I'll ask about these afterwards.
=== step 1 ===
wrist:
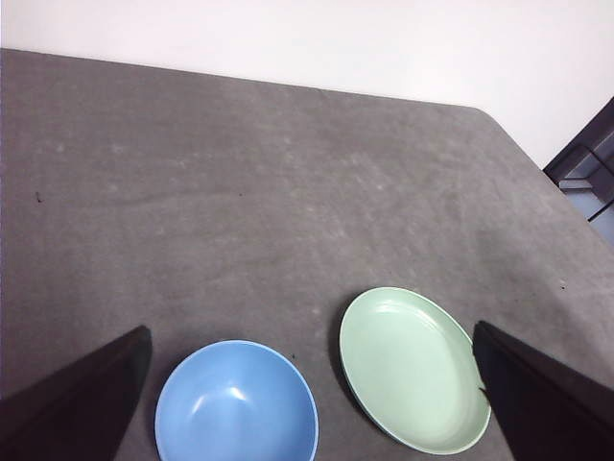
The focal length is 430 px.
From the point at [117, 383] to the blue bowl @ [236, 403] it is 33.6 centimeters.
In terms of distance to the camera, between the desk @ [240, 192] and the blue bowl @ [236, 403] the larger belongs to the desk.
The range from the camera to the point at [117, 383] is 10.4 centimeters.
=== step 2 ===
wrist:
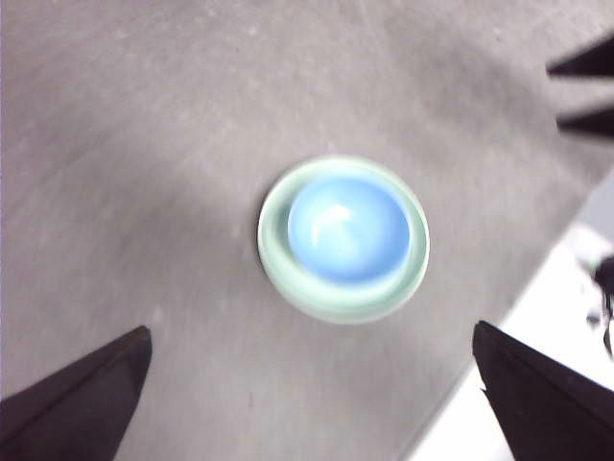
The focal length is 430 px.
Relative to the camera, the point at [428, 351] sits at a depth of 48.9 centimeters.
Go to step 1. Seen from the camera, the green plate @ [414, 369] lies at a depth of 52.2 centimeters.
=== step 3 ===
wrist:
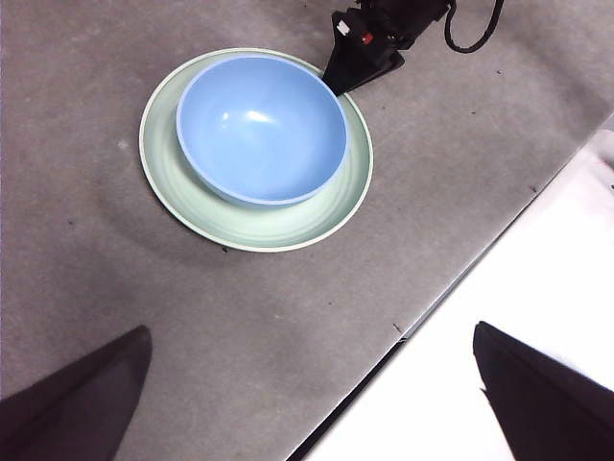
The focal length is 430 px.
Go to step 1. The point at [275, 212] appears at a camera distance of 61.4 centimeters.
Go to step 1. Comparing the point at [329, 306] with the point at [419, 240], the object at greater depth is the point at [419, 240].
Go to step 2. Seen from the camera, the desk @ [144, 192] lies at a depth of 52.1 centimeters.
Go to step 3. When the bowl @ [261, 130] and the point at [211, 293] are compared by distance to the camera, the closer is the point at [211, 293].
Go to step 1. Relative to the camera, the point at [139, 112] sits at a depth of 63.6 centimeters.
